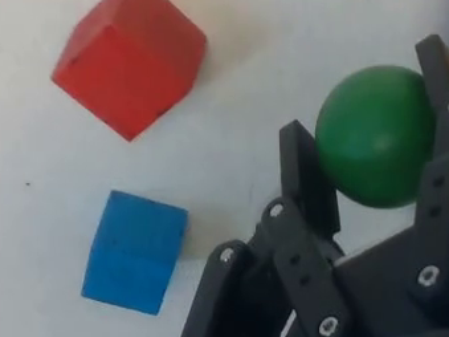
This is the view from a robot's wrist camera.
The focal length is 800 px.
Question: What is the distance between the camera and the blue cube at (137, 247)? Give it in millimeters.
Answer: 471 mm

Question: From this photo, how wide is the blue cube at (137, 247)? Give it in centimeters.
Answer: 4.8 cm

